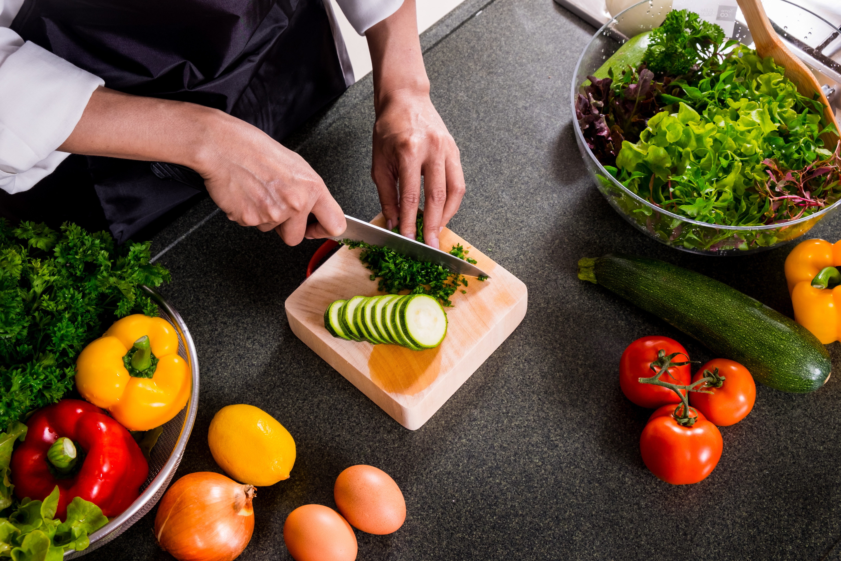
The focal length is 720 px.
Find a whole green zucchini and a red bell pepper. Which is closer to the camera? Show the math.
Whole green zucchini: at (717, 319), depth ≈ 54.8 cm
Red bell pepper: at (96, 468), depth ≈ 46.6 cm
Comparison: 46.6 < 54.8
Answer: red bell pepper
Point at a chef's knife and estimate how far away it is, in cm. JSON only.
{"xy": [352, 227], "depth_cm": 55.6}
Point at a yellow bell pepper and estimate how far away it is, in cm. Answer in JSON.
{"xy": [144, 377], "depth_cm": 50.2}
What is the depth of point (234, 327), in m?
0.602
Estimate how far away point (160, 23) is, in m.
0.509
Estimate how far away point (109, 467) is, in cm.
47.1
